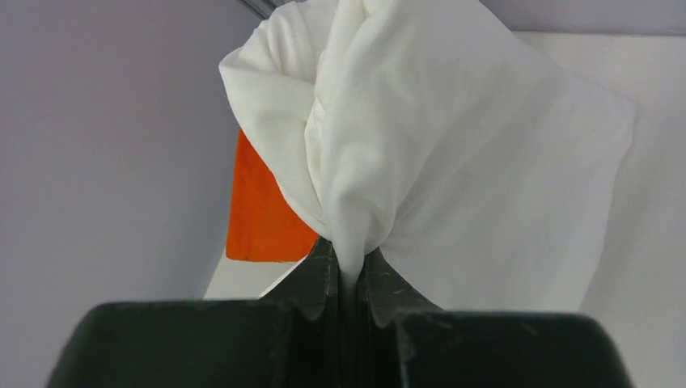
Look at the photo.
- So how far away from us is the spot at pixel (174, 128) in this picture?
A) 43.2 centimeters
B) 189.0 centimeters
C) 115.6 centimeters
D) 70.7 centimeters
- A)
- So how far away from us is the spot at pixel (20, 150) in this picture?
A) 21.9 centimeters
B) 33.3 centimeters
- B)
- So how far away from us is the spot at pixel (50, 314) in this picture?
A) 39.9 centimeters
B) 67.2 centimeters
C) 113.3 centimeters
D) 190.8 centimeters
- A)
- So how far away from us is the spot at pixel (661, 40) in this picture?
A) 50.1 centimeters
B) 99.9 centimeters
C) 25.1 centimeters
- C)
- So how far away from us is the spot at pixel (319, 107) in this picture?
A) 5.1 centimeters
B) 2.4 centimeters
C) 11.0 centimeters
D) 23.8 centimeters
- C)
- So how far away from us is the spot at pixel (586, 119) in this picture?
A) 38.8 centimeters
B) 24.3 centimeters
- B)
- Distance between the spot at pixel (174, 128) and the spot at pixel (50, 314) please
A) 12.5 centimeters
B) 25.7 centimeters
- B)
